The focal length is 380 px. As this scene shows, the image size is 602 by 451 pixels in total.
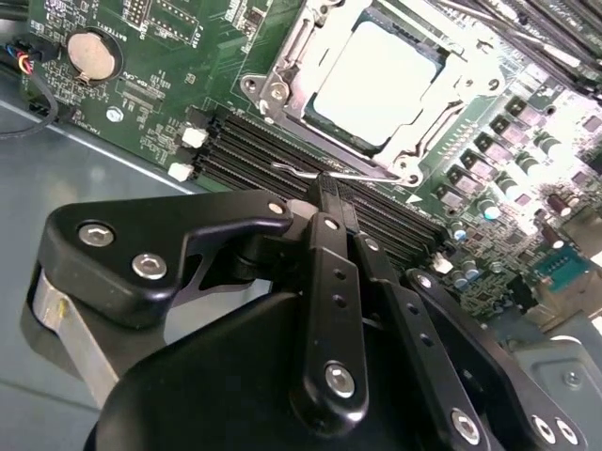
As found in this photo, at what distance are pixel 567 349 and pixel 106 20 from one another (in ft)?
0.890

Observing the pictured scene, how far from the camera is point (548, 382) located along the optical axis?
181 mm

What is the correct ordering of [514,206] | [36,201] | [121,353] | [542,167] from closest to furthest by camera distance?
[121,353] < [36,201] < [542,167] < [514,206]

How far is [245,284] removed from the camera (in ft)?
0.359

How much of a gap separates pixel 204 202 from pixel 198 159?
8.7 cm

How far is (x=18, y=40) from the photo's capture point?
15.2cm

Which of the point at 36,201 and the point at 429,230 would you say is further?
the point at 429,230

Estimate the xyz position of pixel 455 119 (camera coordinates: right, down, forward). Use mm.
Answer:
(72, -48, 171)

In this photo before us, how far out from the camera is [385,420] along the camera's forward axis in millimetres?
67

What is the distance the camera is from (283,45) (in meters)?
0.157

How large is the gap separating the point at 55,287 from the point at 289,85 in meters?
0.127

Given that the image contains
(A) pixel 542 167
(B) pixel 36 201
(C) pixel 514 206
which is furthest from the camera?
(C) pixel 514 206

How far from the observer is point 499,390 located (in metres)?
0.086

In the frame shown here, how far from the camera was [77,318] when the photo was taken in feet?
0.224

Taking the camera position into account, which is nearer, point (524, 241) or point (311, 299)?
point (311, 299)

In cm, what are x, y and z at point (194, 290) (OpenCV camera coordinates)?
(-2.7, 1.7, 9.6)

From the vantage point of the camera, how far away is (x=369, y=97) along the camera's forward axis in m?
0.164

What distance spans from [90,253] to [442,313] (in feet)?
0.289

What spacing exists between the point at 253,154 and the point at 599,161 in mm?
170

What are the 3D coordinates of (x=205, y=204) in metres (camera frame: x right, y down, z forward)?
(-0.025, -0.005, 0.098)

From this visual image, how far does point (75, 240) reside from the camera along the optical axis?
69 millimetres

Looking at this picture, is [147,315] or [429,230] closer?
[147,315]

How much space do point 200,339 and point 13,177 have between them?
0.134 m
